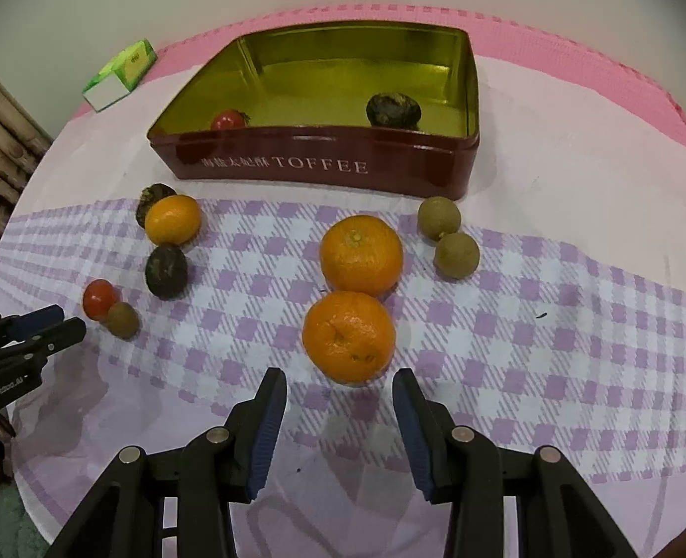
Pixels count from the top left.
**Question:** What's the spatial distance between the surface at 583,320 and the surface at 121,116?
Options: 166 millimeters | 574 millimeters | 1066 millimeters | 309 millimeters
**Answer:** 574 millimeters

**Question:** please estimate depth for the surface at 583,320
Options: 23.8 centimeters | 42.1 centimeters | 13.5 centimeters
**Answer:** 13.5 centimeters

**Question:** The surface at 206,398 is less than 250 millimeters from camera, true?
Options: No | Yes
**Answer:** Yes

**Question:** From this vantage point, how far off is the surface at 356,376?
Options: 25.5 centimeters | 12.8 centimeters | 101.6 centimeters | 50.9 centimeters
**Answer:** 12.8 centimeters

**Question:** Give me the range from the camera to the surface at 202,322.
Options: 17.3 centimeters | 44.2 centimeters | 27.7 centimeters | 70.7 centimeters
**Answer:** 17.3 centimeters

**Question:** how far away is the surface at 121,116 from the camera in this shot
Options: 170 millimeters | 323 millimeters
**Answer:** 323 millimeters

